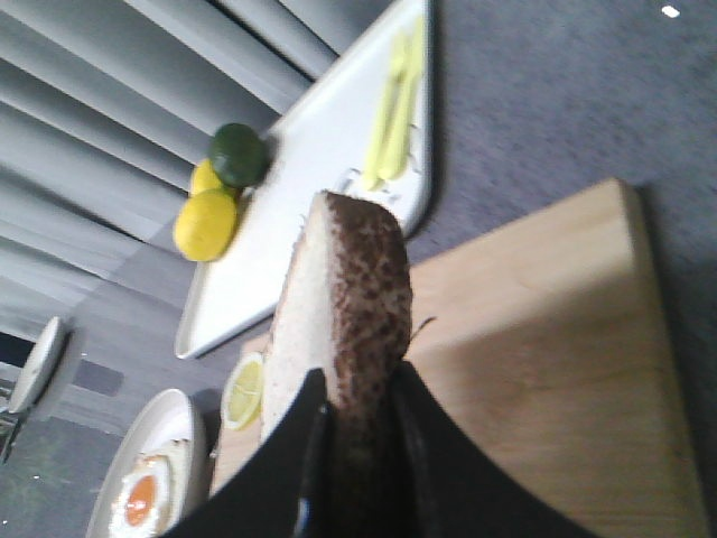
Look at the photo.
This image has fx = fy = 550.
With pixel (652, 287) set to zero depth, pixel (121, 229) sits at 81 centimetres.
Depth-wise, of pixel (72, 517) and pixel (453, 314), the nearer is pixel (453, 314).
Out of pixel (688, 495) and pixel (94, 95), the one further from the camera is pixel (94, 95).
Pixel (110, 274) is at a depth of 112 centimetres.
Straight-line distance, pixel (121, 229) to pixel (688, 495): 101 centimetres.
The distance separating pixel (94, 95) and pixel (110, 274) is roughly 48 centimetres.
